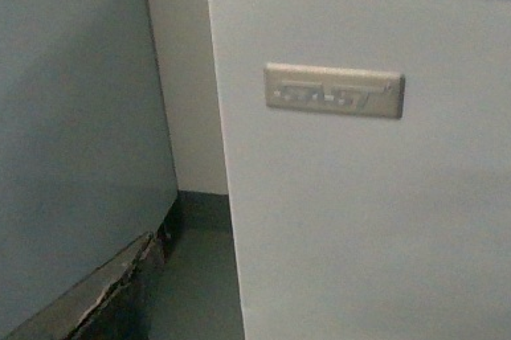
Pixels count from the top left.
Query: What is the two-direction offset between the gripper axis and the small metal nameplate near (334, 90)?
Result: left by 3 millimetres; down by 45 millimetres
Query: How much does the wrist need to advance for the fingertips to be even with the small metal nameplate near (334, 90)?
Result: 178 millimetres
